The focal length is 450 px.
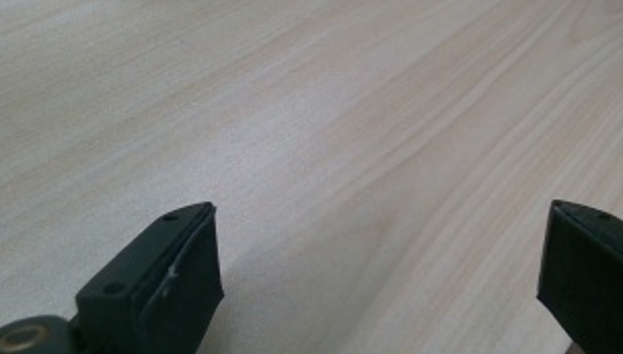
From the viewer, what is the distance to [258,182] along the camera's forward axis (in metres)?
0.141

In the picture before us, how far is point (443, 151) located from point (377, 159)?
0.089 ft

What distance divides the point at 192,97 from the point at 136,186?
35 mm

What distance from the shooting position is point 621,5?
0.756 feet

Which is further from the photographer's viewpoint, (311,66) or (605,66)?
(605,66)

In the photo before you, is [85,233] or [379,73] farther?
[379,73]

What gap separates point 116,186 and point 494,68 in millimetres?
152

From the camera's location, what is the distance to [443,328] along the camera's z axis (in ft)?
0.437

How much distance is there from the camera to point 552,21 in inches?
8.27

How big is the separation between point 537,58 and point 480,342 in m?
0.131

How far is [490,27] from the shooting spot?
19.7 cm

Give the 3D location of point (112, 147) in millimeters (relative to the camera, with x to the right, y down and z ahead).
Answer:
(-58, -9, 135)

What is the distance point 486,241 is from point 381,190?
0.041 m

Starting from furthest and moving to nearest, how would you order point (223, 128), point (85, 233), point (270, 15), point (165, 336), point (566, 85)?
point (566, 85)
point (270, 15)
point (223, 128)
point (85, 233)
point (165, 336)

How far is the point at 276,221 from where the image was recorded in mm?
137

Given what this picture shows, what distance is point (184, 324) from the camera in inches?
3.15

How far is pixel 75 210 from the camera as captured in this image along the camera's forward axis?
0.125 m

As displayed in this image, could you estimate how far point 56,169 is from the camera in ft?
0.423

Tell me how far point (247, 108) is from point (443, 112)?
0.074 m

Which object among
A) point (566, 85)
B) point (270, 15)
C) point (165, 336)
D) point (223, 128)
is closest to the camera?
point (165, 336)

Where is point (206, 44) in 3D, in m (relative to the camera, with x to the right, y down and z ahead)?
(-0.036, -0.046, 0.159)

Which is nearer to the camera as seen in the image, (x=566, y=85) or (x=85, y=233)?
(x=85, y=233)

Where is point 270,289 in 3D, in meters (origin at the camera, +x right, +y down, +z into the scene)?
(-0.012, 0.032, 0.127)
